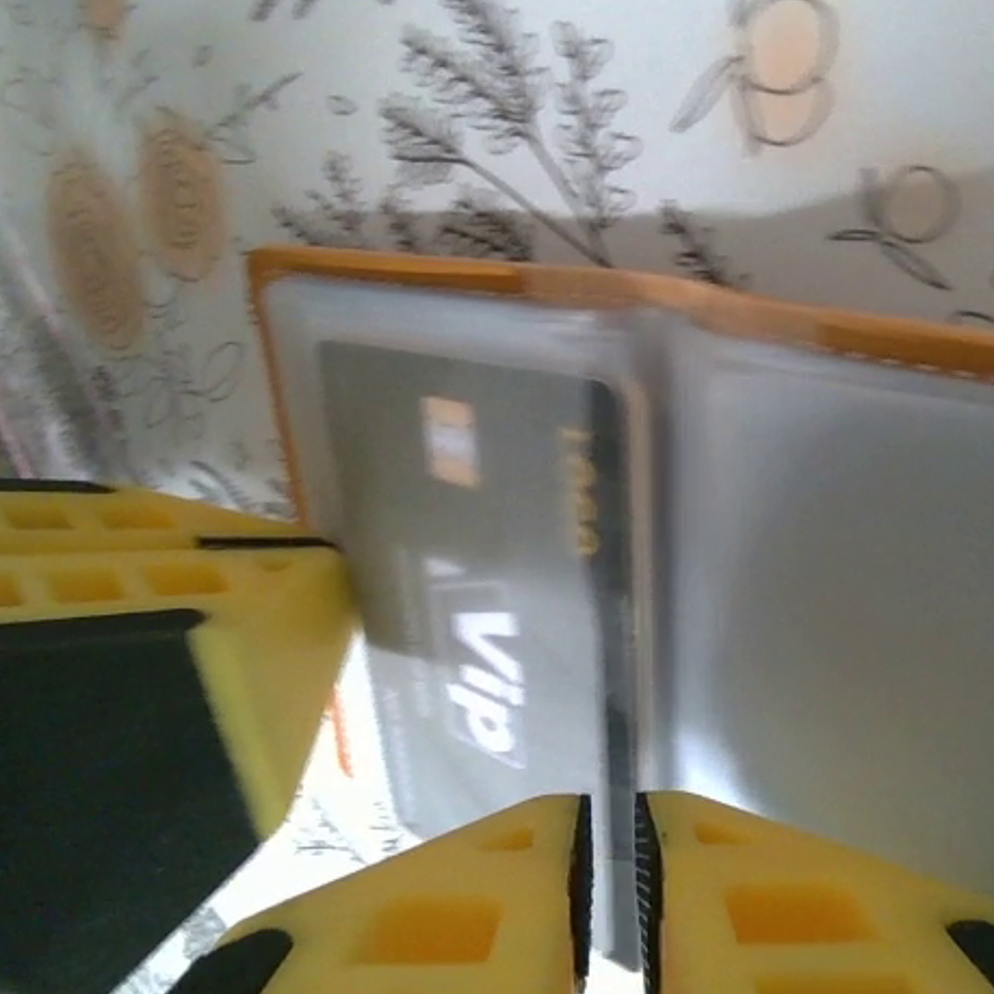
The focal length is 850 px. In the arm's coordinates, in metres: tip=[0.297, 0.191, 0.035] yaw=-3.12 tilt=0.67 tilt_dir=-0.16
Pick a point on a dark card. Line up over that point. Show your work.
Dark card: pixel (455, 574)
Going straight down, the gripper lands at: (701, 753)
Error right in the image ≈ -0.039 m
Error up in the image ≈ 0.016 m
Image right, in the arm's axes = (cos(yaw), sin(yaw)) = (cos(-3.12), sin(-3.12)) = (-1.000, -0.022)
Image up, in the arm's axes = (-sin(yaw), cos(yaw)) = (0.022, -1.000)
Move = error right · image right + error up · image up = -0.039 · (-1.000, -0.022) + 0.016 · (0.022, -1.000) = (0.039, -0.015) m
New position = tip + move = (0.297, 0.191) + (0.039, -0.015) = (0.336, 0.176) m
Distance to move = √(0.039² + (-0.015)²) = 0.042 m
Lined up to begin with (within 0.02 m)? 0.042 ≥ 0.02, so no
